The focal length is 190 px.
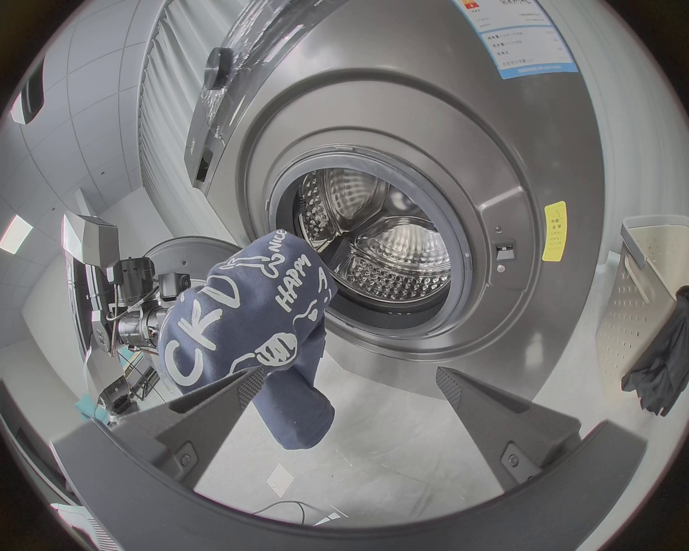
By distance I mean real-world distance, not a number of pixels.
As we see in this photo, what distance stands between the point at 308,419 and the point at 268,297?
207 mm

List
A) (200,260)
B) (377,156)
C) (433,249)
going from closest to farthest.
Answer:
(377,156)
(200,260)
(433,249)

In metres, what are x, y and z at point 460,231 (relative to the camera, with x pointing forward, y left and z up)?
(0.152, -0.106, 0.040)

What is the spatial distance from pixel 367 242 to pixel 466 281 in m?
0.46

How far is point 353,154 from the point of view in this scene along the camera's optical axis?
157 mm

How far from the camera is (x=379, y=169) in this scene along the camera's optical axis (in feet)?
0.51

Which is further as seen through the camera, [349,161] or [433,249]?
[433,249]

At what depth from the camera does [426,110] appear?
104mm

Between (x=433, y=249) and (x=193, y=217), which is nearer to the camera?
(x=433, y=249)

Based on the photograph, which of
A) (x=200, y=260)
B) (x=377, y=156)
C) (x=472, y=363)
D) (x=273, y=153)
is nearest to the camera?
(x=377, y=156)

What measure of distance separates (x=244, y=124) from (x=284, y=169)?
0.08 metres

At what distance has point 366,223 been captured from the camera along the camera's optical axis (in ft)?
1.84

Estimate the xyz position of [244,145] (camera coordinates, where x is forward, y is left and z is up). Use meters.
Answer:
(0.202, 0.136, 0.177)

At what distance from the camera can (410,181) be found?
0.15 metres

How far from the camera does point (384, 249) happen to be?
1.919ft

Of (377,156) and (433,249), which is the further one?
(433,249)

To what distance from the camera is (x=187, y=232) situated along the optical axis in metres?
2.22

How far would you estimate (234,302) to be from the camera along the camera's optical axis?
0.12m

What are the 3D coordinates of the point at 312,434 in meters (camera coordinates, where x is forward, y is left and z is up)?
(0.222, 0.049, -0.237)

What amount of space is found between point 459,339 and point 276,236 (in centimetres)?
28.2

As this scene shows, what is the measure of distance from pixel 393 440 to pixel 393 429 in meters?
0.03

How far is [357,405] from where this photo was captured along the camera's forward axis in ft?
1.74

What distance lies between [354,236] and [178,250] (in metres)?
0.50
